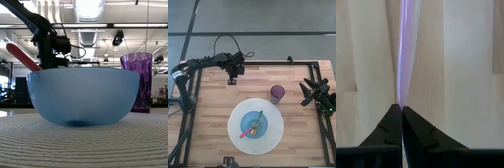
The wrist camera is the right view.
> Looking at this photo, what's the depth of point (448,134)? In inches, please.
7.0 inches.
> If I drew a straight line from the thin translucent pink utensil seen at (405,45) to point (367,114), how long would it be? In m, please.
0.079 metres.
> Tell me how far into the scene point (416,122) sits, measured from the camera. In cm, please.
8.2 centimetres.
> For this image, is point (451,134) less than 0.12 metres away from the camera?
Nope.
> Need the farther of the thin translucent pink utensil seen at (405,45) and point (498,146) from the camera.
Point (498,146).
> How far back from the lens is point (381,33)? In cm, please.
15.6 centimetres.
